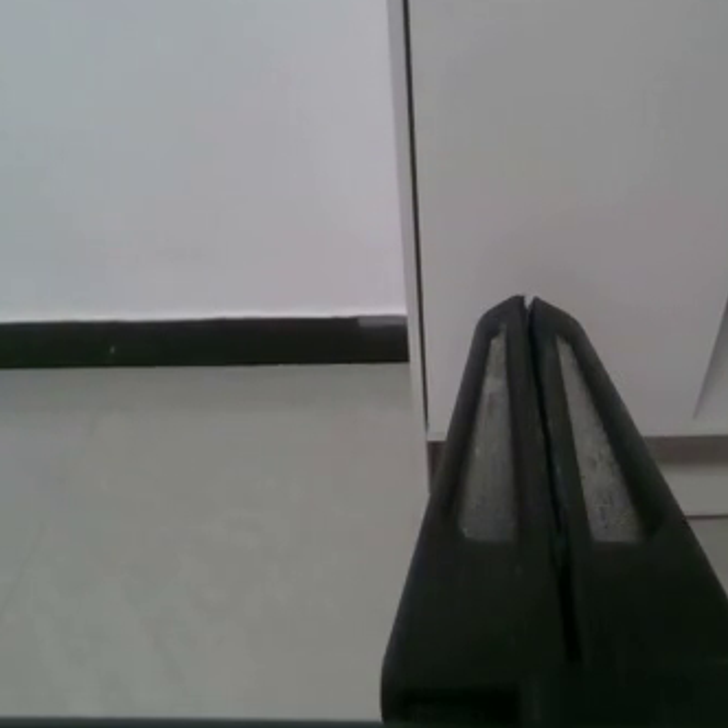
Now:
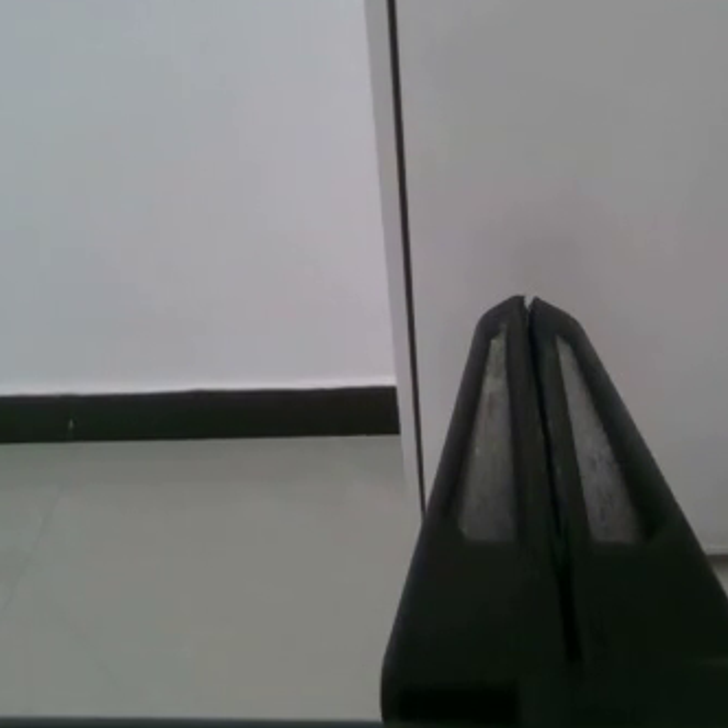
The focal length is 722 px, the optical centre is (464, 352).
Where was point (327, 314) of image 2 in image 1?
[342, 246]
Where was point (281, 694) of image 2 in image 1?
[304, 563]
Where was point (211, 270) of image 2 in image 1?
[241, 205]
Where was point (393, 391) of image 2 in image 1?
[404, 323]
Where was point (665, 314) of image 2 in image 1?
[621, 201]
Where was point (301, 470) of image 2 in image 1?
[317, 389]
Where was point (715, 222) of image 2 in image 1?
[657, 121]
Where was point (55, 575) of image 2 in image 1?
[104, 473]
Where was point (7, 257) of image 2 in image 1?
[64, 192]
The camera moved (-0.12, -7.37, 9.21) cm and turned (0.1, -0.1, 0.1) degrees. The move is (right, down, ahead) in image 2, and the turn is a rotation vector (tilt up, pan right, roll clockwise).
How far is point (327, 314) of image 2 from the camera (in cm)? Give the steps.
Same point in image 1: (342, 246)
Lens distortion: small
Without the rotation = (342, 246) rotated by (-0.1, 0.1, -0.1) degrees = (343, 248)
Disparity in y = 248 − 314 = -66 px
Pixels from centre = 248 − 352 = -104 px
Depth = (focal length × move down − pixels from centre × move ahead) ÷ disparity = (722 × (-7.37) − (-104) × 9.21) ÷ (-66) = (-5321.14 − (-957.84)) ÷ (-66) = -4363.3 ÷ (-66) = 66.1 cm
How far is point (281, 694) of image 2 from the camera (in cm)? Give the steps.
Same point in image 1: (304, 563)
Lens distortion: small
Without the rotation = (304, 563) rotated by (-0.1, 0.1, -0.1) degrees = (306, 565)
Disparity in y = 565 − 694 = -129 px
Pixels from centre = 565 − 352 = 213 px
Depth = (focal length × move down − pixels from centre × move ahead) ÷ disparity = (722 × (-7.37) − 213 × 9.21) ÷ (-129) = (-5321.14 − 1961.73) ÷ (-129) = -7282.87 ÷ (-129) = 56.5 cm
